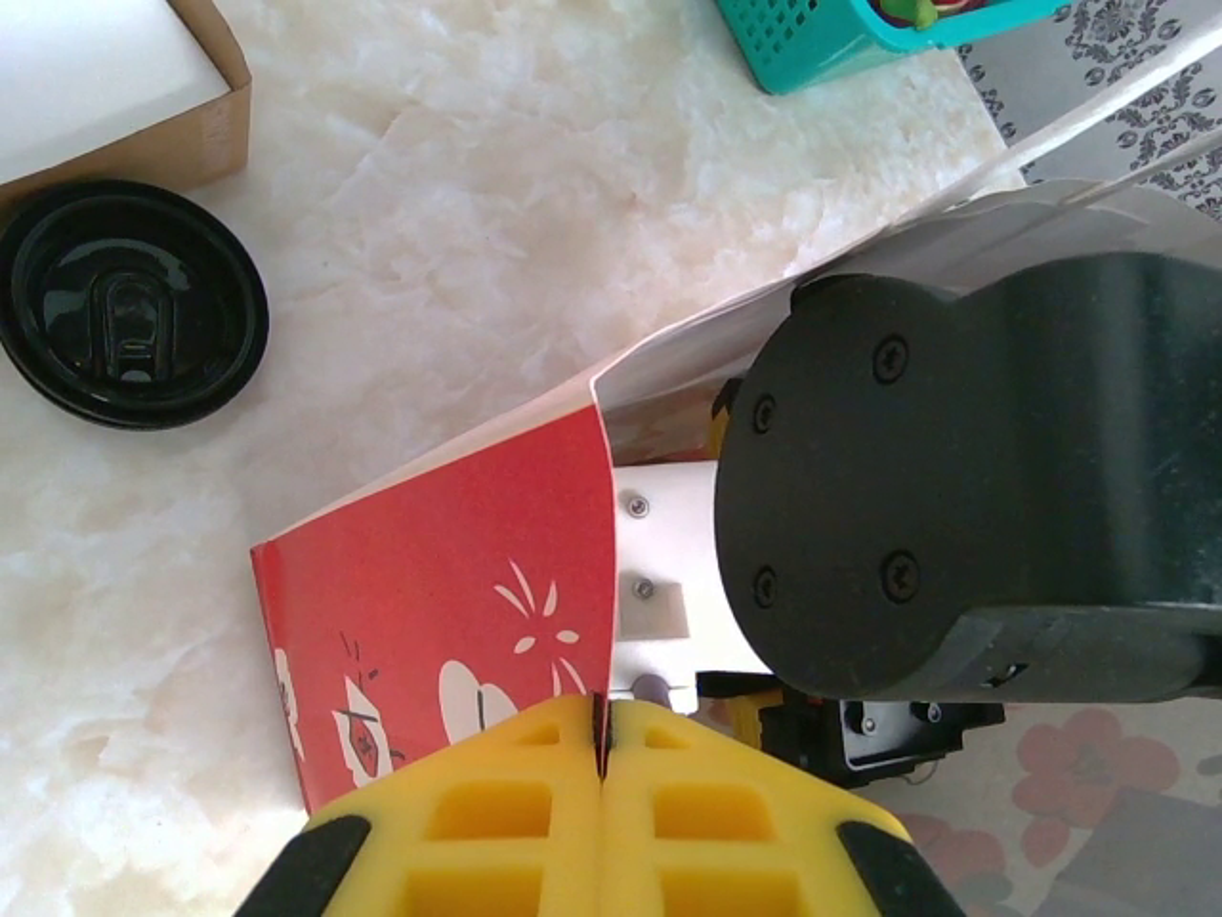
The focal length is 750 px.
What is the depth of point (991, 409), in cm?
7.7
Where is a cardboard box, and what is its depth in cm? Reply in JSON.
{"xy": [197, 144], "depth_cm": 29.7}
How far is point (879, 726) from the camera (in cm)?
20.2
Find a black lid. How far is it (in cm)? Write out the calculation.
Location: (134, 300)
Endpoints: (134, 184), (134, 428)
Apparent size = 428 - 184 = 244 px
Real size ≈ 9.1 cm
Depth = focal length × real size / apparent size = 750 × 9.1 / 244 = 28.0 cm
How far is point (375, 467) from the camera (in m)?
0.339
